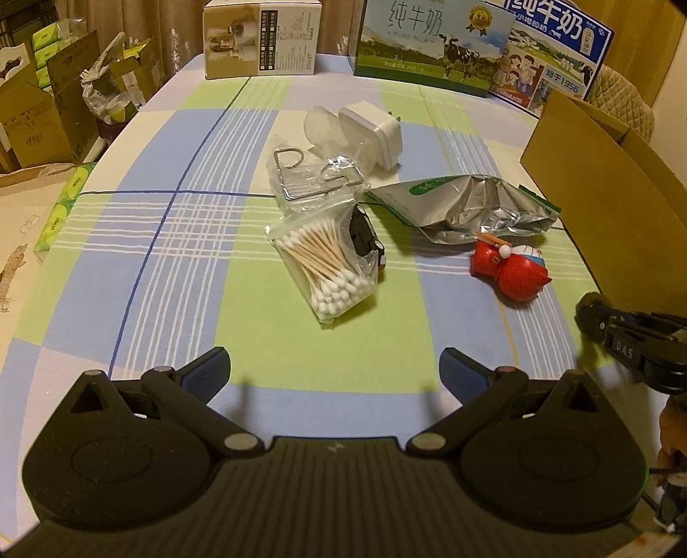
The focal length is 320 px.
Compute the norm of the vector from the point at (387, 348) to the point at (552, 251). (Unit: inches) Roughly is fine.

9in.

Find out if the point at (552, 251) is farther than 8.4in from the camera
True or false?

True.

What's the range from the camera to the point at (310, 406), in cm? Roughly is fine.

18cm.

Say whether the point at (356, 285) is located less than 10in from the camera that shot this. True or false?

True.

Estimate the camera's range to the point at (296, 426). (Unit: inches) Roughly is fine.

7in.

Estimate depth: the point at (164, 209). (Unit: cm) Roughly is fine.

26cm.

